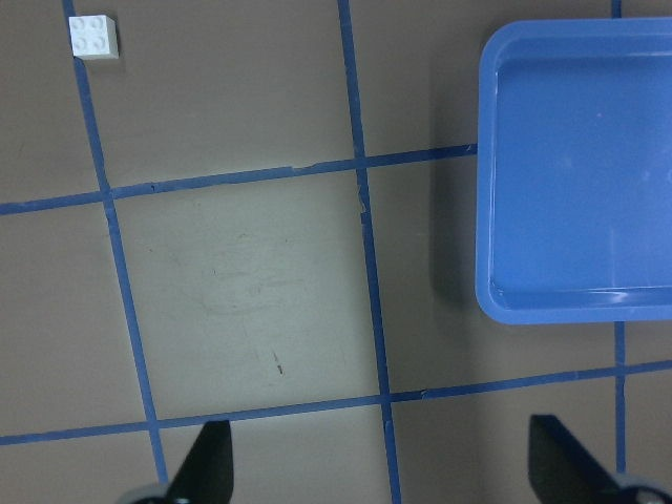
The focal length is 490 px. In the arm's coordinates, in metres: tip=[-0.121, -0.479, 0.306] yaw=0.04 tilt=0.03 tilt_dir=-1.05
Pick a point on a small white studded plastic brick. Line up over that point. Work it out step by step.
Small white studded plastic brick: pixel (91, 32)
Where the gripper would land: (349, 267)
Gap right in the image ≈ -0.219 m
Gap up in the image ≈ 0.214 m
Image right, in the arm's axes = (cos(yaw), sin(yaw)) = (cos(0.04), sin(0.04)) = (0.999, 0.040)
Image up, in the arm's axes = (-sin(yaw), cos(yaw)) = (-0.040, 0.999)
Move = gap right × image right + gap up × image up = -0.219 × (0.999, 0.040) + 0.214 × (-0.040, 0.999) = (-0.227, 0.205) m
Goal = tip + move = (-0.121, -0.479) + (-0.227, 0.205) = (-0.348, -0.274) m
Length of the move = √((-0.227)² + 0.205²) = 0.306 m
Lined up already (within 0.02 m)? 0.306 ≥ 0.02, so no
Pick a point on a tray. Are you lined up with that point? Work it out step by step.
Tray: pixel (574, 210)
Where the gripper would land: (349, 267)
Gap right in the image ≈ 0.215 m
Gap up in the image ≈ 0.051 m
Image right, in the arm's axes = (cos(yaw), sin(yaw)) = (cos(0.04), sin(0.04)) = (0.999, 0.040)
Image up, in the arm's axes = (-sin(yaw), cos(yaw)) = (-0.040, 0.999)
Move = gap right × image right + gap up × image up = 0.215 × (0.999, 0.040) + 0.051 × (-0.040, 0.999) = (0.213, 0.060) m
Goal = tip + move = (-0.121, -0.479) + (0.213, 0.060) = (0.092, -0.419) m
Length of the move = √(0.213² + 0.060²) = 0.221 m
Lined up (within 0.02 m)? 0.221 ≥ 0.02, so no
